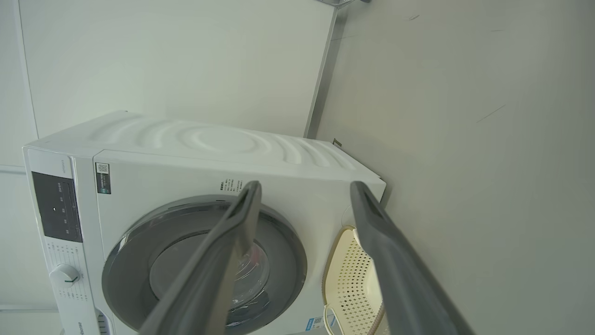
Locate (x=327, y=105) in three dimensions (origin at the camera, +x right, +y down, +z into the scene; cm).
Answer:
(15.1, -29.0, 110.9)

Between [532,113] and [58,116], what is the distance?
1327 mm

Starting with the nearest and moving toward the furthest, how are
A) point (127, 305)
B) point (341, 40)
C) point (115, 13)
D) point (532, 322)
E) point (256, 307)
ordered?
point (532, 322) → point (127, 305) → point (256, 307) → point (115, 13) → point (341, 40)

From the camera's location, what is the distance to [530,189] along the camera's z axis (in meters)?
0.341

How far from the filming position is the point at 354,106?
86.9 cm

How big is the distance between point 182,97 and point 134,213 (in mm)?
601

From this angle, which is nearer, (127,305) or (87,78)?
(127,305)

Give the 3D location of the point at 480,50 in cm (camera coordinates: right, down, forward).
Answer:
(36.7, -22.8, 44.2)

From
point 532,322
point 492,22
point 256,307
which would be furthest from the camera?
point 256,307

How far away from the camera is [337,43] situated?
106.2cm

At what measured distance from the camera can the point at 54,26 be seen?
2.298 ft

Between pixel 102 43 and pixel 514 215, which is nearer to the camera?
pixel 514 215

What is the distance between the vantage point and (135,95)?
85.4 cm

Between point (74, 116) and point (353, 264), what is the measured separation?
3.600ft

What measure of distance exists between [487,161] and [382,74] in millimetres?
436

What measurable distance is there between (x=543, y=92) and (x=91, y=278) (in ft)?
3.026

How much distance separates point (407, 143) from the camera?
0.599 m

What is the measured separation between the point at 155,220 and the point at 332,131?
2.514 ft

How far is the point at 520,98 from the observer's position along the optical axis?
369mm

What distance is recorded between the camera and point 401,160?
0.610 metres

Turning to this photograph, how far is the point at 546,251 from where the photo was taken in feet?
1.026

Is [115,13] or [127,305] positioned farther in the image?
[115,13]

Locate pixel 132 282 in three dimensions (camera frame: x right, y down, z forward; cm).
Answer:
(-36.1, 25.9, 49.3)
